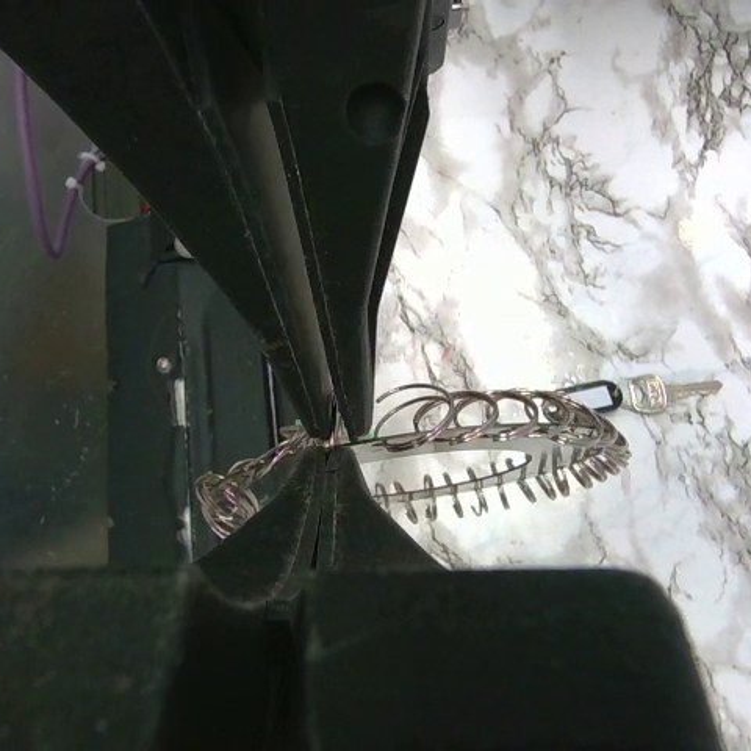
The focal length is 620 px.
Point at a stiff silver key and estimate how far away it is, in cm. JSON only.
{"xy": [651, 395], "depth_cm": 37.9}
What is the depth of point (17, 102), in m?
0.572
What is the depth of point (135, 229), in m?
0.502
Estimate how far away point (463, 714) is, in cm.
2.9
